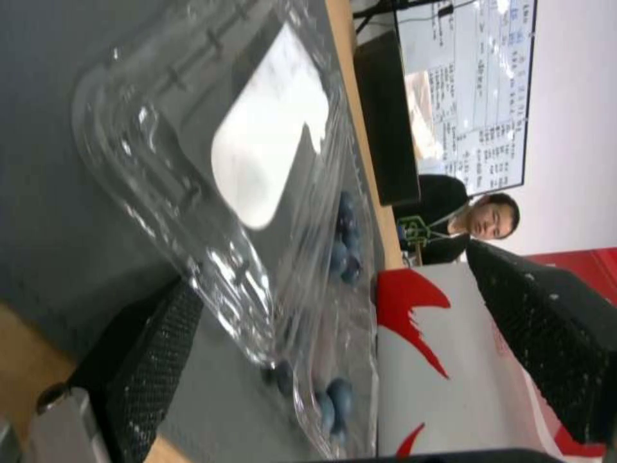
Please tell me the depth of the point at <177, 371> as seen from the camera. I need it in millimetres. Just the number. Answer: 95
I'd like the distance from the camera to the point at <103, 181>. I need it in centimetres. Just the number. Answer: 9.1
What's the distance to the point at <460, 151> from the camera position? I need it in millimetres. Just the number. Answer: 2690
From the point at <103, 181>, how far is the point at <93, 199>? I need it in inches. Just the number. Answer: 0.2
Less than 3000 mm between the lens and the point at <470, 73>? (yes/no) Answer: Yes.
